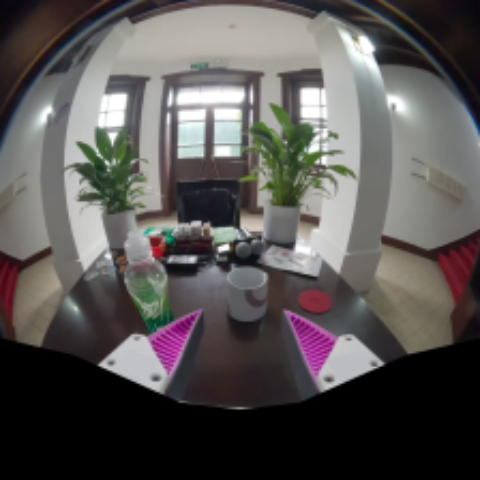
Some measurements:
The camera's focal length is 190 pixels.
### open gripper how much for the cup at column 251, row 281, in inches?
I'd say 3.1 in.

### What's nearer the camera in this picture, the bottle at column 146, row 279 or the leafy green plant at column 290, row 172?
The bottle is the nearer one.

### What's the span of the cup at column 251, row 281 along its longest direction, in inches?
Around 4.6 in, longest side.

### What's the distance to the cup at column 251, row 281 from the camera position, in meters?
Estimated at 0.429 m.

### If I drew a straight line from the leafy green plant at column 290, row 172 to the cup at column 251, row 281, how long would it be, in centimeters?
About 46.4 cm apart.

